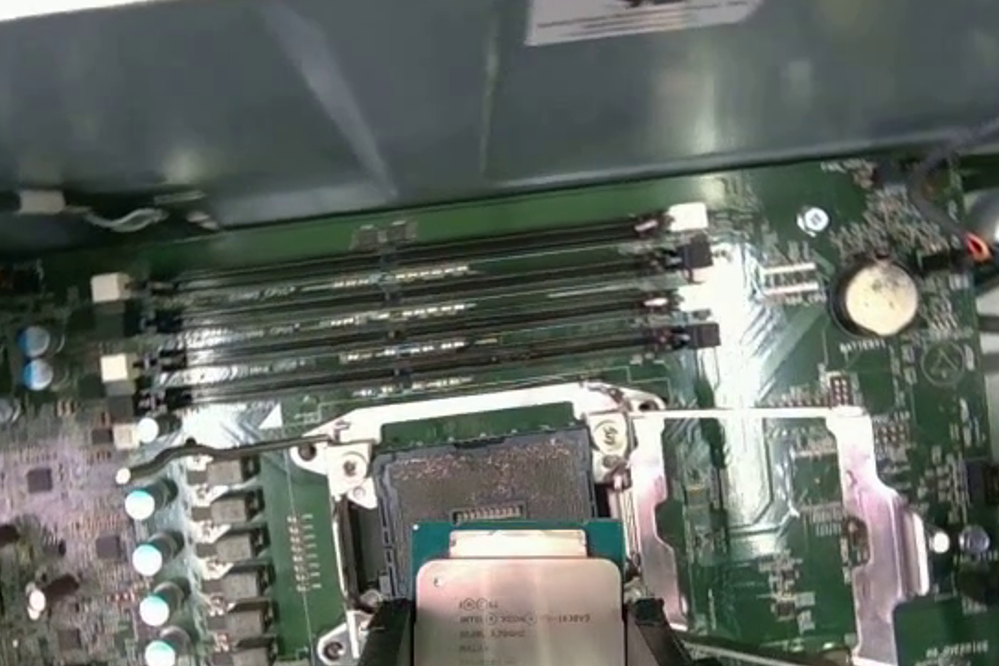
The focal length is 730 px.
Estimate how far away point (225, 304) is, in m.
0.199
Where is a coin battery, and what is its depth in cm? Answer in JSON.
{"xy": [878, 295], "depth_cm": 19.7}
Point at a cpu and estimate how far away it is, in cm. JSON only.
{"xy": [517, 646], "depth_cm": 14.9}
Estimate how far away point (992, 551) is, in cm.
20.5
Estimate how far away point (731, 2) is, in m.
0.092
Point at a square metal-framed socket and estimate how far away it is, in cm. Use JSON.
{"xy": [479, 481], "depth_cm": 19.9}
